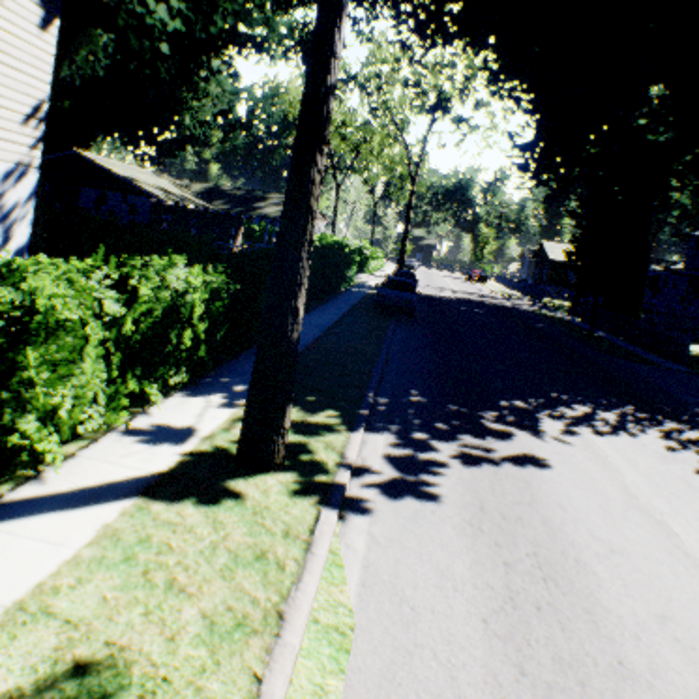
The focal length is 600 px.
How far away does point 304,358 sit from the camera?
48.4 feet

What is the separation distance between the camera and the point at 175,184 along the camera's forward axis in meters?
45.7

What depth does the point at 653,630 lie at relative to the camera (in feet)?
19.9

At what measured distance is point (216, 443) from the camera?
28.0 ft

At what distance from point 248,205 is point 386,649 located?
44.8m

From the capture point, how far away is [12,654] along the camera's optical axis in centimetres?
430

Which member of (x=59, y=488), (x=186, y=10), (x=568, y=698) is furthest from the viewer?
(x=186, y=10)

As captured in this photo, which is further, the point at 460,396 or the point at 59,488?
the point at 460,396

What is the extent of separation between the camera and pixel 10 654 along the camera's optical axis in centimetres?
430

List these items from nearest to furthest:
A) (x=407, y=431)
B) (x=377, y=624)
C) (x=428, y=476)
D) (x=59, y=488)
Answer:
(x=377, y=624), (x=59, y=488), (x=428, y=476), (x=407, y=431)

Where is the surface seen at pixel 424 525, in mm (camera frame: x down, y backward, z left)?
(2005, -7423, -880)

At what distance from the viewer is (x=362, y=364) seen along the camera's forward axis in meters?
15.2

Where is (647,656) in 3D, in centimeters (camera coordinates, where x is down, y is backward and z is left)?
(262, -567, -260)

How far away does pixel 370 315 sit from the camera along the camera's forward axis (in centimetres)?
2509

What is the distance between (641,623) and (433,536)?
216 cm

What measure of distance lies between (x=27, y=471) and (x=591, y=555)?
21.1ft

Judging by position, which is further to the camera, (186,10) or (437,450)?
(186,10)

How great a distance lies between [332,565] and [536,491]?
3991mm

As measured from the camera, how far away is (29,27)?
926 centimetres

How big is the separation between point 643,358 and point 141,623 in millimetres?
25324

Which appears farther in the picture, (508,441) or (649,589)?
(508,441)

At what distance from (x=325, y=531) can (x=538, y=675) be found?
7.82 ft

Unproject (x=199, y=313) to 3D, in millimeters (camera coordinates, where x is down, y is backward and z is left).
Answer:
(-693, -10639, 2660)
